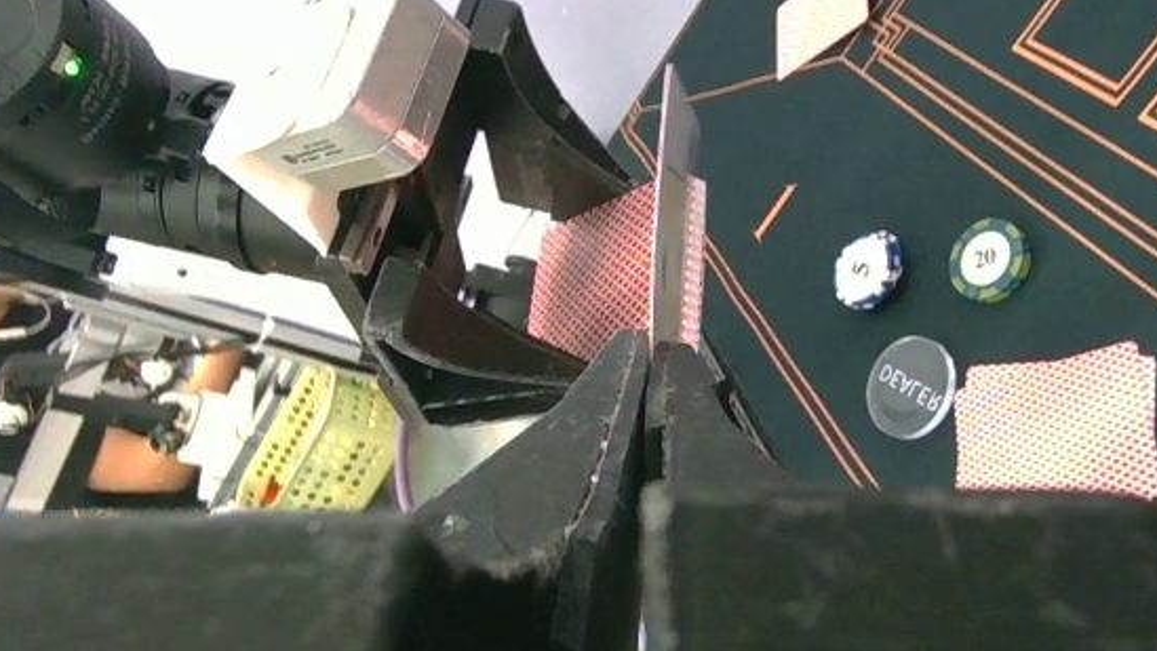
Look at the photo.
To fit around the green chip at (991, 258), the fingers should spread 3.7 cm.
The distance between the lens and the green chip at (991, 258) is 42.3 cm.
